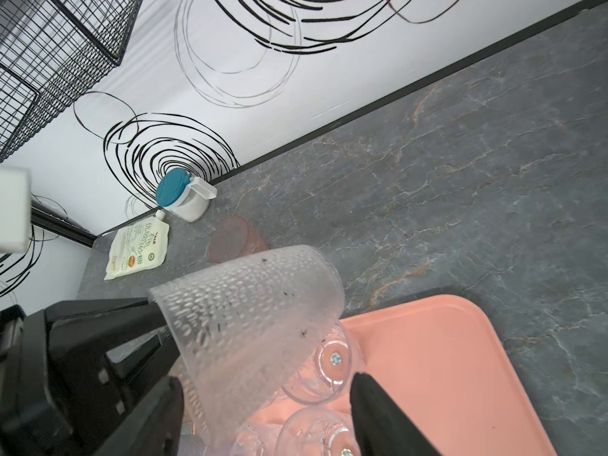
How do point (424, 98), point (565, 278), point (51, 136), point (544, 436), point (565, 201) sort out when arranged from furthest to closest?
point (51, 136) → point (424, 98) → point (565, 201) → point (565, 278) → point (544, 436)

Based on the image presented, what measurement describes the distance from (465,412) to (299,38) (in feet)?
1.582

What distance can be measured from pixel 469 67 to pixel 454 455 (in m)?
0.456

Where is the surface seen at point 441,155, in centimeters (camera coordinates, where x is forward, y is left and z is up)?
(40.1, -18.1, 9.0)

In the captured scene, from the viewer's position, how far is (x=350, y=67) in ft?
1.537

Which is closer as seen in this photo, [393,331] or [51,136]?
[393,331]

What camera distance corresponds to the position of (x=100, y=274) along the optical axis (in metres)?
0.651

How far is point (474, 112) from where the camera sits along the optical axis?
1.338ft

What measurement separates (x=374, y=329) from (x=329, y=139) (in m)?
0.311

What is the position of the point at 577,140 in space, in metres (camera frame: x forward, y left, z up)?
(0.344, -0.290, 0.088)

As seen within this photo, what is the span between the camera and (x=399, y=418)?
0.242 ft

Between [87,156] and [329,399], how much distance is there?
671 mm

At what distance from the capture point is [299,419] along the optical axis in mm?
326

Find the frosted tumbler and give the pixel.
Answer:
(250,319)

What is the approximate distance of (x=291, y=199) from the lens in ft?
1.576

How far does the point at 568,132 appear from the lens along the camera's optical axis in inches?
13.83

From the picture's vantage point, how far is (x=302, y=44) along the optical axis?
433mm

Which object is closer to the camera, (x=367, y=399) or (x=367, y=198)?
(x=367, y=399)
